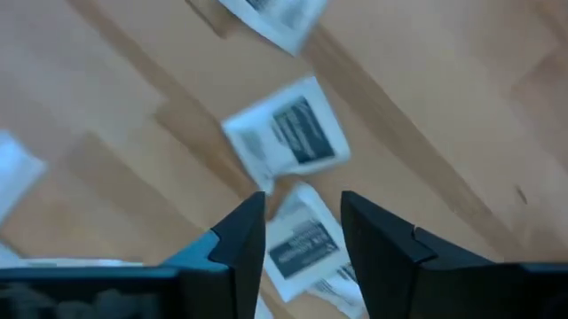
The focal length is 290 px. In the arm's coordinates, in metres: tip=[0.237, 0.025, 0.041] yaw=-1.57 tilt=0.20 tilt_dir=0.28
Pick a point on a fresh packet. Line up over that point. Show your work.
Fresh packet: at (285, 134)
Going straight down, the gripper lands at: (306, 174)
Error right in the image ≈ -0.012 m
Error up in the image ≈ 0.022 m
Image right, in the arm's axes = (cos(yaw), sin(yaw)) = (cos(-1.57), sin(-1.57)) = (0.001, -1.000)
Image up, in the arm's axes = (-sin(yaw), cos(yaw)) = (1.000, 0.001)
Move = error right * image right + error up * image up = -0.012 * (0.001, -1.000) + 0.022 * (1.000, 0.001) = (0.022, 0.012) m
Target = tip + move = (0.237, 0.025) + (0.022, 0.012) = (0.259, 0.037) m
Length of the move = sqrt(0.022^2 + 0.012^2) = 0.025 m
Already lined up (within 0.02 m)? 0.025 >= 0.02, so no
